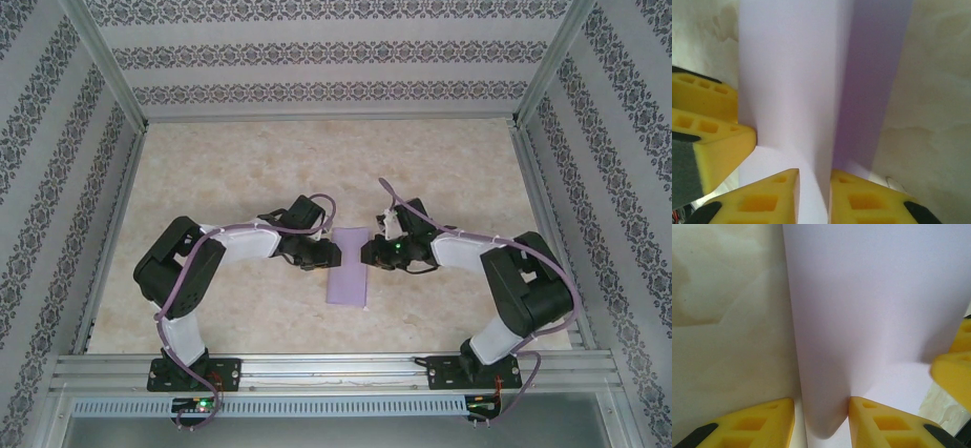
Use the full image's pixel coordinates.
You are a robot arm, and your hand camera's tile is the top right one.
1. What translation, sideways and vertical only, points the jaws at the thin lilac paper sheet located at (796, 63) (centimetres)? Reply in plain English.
0.8 cm to the left and 4.3 cm up in the end effector's frame.
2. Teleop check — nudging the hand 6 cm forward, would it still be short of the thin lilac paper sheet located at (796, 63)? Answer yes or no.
No
